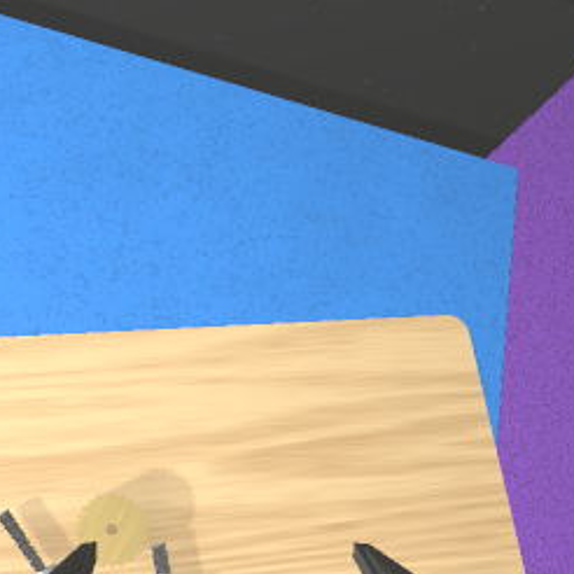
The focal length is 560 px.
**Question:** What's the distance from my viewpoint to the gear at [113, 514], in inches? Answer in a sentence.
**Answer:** The camera is separated from the gear at [113, 514] by 13.9 in.

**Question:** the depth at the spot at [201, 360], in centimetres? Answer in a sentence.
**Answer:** Looking through the camera, the spot at [201, 360] is about 44.2 cm away.

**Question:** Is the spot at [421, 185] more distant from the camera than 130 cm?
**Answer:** No

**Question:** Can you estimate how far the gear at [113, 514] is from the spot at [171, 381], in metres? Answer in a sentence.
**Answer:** The distance separating the spot at [171, 381] and the gear at [113, 514] is roughly 0.114 m.

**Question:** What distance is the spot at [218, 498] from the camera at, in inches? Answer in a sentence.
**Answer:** Measured from the camera, the spot at [218, 498] is 15.8 in away.

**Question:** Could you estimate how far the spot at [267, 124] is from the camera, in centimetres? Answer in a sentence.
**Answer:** From where the picture was taken, the spot at [267, 124] is about 55.2 cm away.

